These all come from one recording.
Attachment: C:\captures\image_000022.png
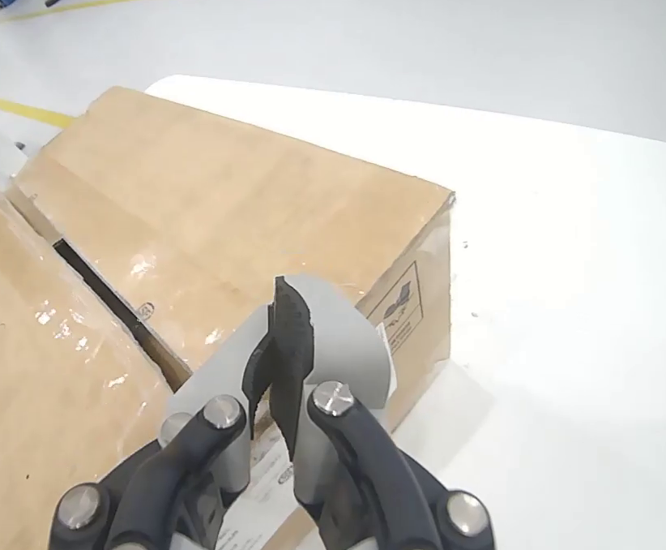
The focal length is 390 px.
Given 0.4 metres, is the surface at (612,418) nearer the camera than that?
yes
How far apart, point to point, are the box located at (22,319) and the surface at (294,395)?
0.172 metres
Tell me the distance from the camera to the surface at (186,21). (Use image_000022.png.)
2.484 metres
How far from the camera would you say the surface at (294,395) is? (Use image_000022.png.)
0.102 metres
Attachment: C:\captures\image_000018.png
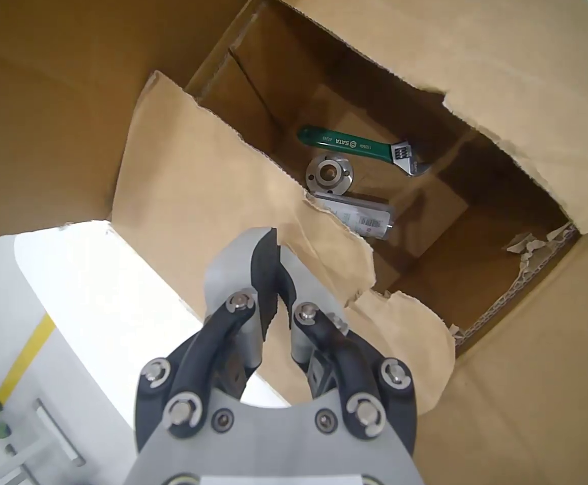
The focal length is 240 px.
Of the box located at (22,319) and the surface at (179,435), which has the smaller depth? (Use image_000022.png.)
the surface at (179,435)
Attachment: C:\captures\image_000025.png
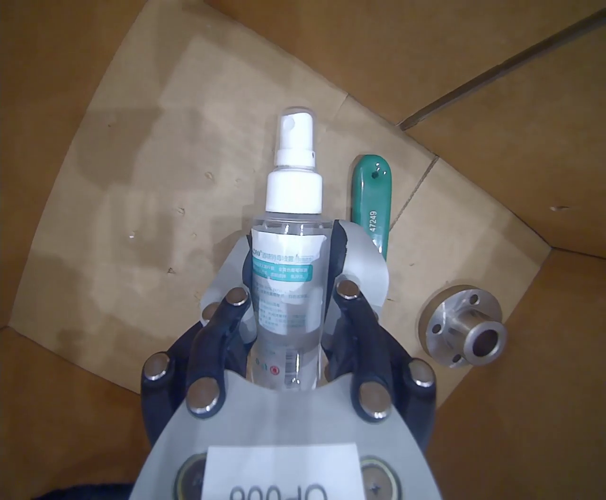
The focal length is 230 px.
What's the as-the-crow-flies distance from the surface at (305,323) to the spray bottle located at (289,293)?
0.018 metres
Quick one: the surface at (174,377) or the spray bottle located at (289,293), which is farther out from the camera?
the spray bottle located at (289,293)
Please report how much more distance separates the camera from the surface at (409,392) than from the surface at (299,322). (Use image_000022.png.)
0.136 metres
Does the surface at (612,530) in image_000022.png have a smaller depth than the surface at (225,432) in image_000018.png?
no
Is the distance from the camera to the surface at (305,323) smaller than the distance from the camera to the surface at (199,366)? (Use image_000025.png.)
no
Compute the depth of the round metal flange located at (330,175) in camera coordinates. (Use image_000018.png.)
0.299 metres
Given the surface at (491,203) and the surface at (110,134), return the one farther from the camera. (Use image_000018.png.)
the surface at (491,203)
